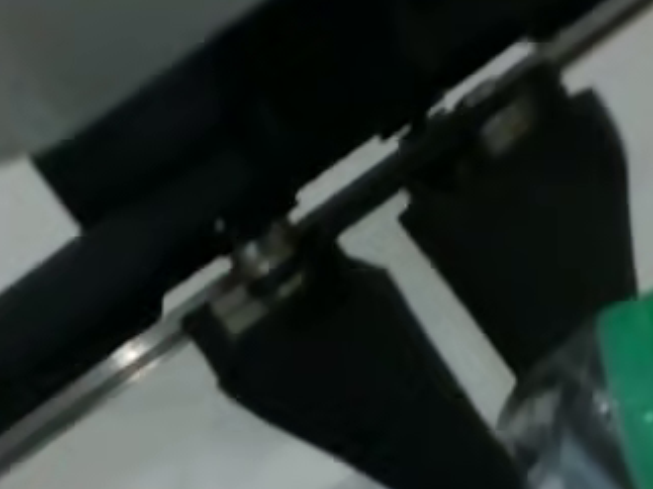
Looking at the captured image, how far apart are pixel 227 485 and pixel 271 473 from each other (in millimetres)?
13

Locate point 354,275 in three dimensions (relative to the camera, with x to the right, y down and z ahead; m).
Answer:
(0.003, 0.004, 0.148)

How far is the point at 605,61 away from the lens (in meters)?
0.36

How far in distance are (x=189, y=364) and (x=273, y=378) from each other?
21.3 centimetres

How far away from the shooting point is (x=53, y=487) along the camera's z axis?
1.158 ft

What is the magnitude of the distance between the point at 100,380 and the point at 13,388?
0.034 feet

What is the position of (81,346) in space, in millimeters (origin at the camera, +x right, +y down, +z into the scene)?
(-29, 12, 143)

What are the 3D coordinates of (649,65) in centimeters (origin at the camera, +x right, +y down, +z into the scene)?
(9.0, -5.0, 34.7)

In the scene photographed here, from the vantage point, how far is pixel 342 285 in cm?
14.8

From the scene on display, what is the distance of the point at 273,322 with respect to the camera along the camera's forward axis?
147 mm

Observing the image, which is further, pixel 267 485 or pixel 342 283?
pixel 267 485

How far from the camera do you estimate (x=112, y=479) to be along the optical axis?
34.4 cm

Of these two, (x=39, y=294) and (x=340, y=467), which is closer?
(x=39, y=294)

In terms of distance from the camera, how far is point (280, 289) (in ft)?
0.48

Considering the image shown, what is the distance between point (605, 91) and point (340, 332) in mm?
222

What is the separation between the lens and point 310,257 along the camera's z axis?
0.15 m

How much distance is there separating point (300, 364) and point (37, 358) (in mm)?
31

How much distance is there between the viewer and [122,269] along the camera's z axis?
137 mm

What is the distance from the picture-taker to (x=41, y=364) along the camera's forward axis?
5.58 inches
